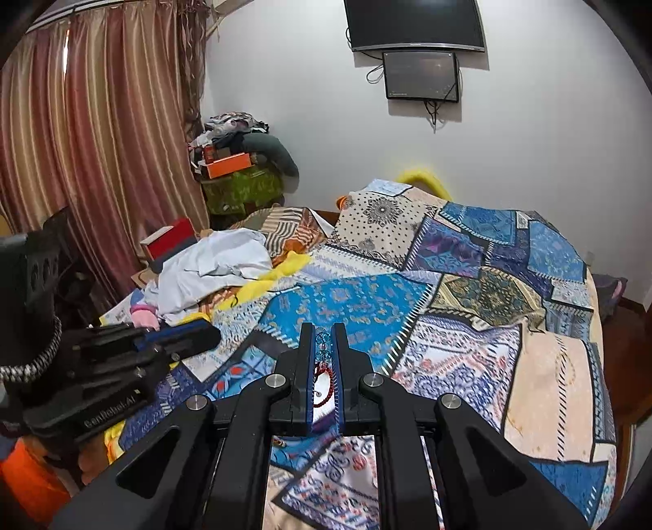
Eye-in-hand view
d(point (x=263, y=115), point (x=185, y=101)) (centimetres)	71.4
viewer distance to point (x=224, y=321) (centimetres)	41.5
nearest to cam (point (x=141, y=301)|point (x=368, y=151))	point (x=141, y=301)
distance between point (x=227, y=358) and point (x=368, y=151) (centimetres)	142.7
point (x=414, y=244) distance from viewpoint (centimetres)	61.3
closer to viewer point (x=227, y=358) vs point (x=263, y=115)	point (x=227, y=358)
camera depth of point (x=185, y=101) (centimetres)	150.8
